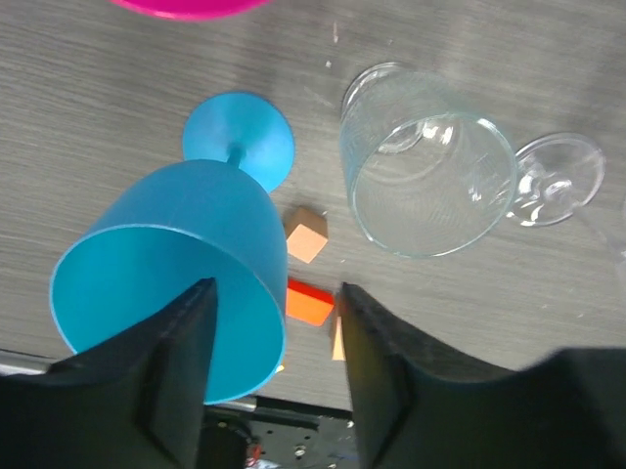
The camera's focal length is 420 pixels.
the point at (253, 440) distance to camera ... 44.5 centimeters
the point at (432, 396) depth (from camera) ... 5.7 centimeters
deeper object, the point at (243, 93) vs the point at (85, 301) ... The point at (243, 93)
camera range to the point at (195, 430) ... 10.8 centimeters
